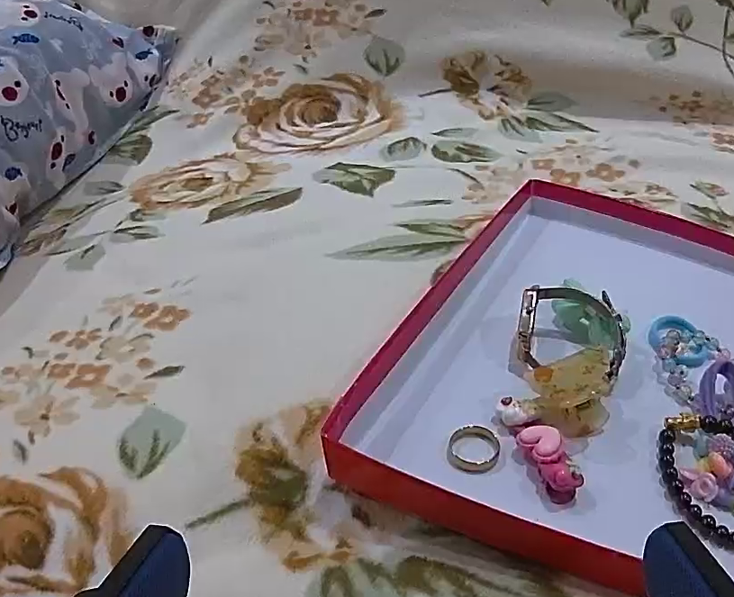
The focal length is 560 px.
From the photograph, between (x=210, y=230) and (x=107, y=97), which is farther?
(x=107, y=97)

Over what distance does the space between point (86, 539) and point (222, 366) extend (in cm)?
13.1

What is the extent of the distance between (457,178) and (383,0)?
257mm

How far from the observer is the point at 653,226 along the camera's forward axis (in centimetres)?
37.7

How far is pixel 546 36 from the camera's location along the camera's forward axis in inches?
22.32

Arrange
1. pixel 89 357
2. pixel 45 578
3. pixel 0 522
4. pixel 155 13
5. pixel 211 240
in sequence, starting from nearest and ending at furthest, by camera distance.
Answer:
1. pixel 45 578
2. pixel 0 522
3. pixel 89 357
4. pixel 211 240
5. pixel 155 13

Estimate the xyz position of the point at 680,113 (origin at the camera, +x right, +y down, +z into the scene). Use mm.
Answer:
(367, -236, 567)

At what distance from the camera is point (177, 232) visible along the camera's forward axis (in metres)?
0.478

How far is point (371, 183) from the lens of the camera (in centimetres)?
51.5

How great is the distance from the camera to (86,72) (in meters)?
0.564

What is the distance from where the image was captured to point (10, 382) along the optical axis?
0.338 meters

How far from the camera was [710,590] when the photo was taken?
0.236 ft

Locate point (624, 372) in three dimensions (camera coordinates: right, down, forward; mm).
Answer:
(139, 38, 276)

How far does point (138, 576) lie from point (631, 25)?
2.259 feet

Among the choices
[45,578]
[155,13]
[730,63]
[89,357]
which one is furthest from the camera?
[155,13]

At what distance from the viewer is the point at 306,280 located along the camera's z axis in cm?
37.6

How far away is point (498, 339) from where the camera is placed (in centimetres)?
30.2

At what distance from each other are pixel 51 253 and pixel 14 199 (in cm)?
7.6

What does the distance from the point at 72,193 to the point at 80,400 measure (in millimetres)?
363

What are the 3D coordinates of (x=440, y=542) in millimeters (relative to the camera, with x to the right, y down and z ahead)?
(29, 98, 208)

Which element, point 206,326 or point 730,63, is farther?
point 730,63

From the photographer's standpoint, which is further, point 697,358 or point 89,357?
point 89,357

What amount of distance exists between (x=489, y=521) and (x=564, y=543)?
1.16 inches
